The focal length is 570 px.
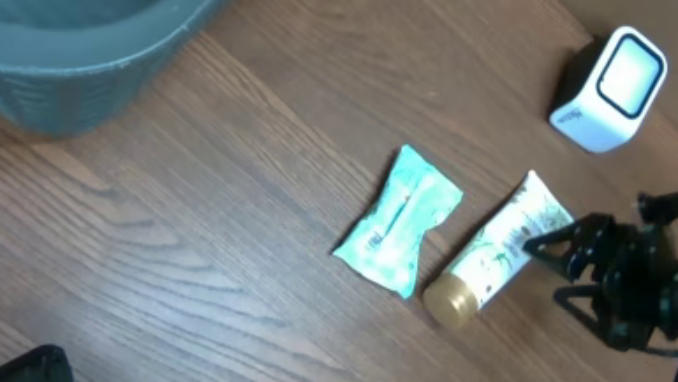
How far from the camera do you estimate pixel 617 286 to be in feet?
1.520

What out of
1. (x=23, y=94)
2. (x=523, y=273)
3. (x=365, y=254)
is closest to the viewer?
(x=23, y=94)

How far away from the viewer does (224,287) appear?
49.1cm

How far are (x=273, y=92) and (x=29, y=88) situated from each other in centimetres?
25.2

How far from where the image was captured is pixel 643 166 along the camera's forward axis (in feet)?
2.379

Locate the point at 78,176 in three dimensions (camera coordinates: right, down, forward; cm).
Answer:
(-20.7, -1.1, 46.3)

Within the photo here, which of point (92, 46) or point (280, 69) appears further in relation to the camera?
point (280, 69)

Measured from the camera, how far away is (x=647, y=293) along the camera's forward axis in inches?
17.94

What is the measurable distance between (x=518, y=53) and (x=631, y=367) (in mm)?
392

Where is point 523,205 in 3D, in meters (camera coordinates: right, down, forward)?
(0.196, 0.015, 0.597)

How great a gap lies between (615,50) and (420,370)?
1.357 feet

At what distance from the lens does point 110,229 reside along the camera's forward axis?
0.465 m

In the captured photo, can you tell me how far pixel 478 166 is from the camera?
620 mm

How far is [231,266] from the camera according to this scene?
49.7 cm

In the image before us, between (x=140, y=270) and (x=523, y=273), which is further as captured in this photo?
(x=523, y=273)

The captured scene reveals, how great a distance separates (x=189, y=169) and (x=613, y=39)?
0.482 metres

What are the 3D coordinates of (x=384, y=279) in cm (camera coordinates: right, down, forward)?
(4.4, 8.3, 54.4)

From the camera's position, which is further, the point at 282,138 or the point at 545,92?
the point at 545,92

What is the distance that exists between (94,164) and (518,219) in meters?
0.405

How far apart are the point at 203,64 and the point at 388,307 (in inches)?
11.14

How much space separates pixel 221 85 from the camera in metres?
0.523

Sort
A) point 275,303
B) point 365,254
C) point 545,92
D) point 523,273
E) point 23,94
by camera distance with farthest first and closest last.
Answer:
point 545,92
point 523,273
point 365,254
point 275,303
point 23,94

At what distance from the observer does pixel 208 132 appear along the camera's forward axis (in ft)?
1.675
